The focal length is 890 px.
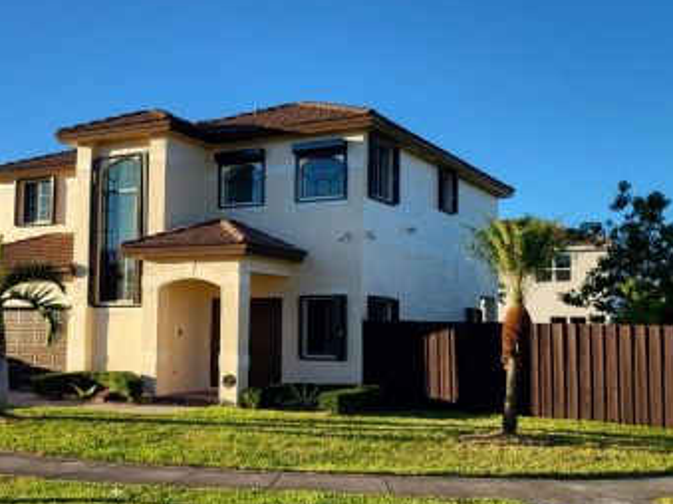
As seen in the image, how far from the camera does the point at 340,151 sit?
828 inches

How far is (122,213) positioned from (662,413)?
12939 mm

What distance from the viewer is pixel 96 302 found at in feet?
71.6

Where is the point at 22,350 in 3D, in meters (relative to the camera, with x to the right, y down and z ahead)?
(-8.58, 2.69, 23.64)

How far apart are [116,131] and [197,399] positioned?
270 inches

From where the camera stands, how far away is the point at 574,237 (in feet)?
72.4

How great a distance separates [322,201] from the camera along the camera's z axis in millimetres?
21150

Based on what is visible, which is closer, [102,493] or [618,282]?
[102,493]

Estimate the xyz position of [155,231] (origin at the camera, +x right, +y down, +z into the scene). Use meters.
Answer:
(-4.36, -0.51, 21.26)

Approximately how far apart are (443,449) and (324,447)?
184cm

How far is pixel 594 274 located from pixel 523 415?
34.2 ft

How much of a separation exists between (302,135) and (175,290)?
4792 millimetres

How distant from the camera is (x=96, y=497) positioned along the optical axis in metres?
9.30

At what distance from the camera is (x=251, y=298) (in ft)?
70.9

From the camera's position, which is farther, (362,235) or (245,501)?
(362,235)

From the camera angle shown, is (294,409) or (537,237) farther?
(294,409)

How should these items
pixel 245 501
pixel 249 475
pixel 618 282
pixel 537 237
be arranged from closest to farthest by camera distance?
1. pixel 245 501
2. pixel 249 475
3. pixel 537 237
4. pixel 618 282

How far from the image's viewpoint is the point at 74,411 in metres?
17.3

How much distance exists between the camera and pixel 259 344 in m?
21.6

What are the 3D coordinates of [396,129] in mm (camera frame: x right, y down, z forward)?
(1377, -2889, 21565)

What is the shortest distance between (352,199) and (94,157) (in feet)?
22.2

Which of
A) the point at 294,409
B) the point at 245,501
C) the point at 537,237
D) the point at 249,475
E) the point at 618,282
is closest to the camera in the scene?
the point at 245,501

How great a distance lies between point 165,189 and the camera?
2137cm
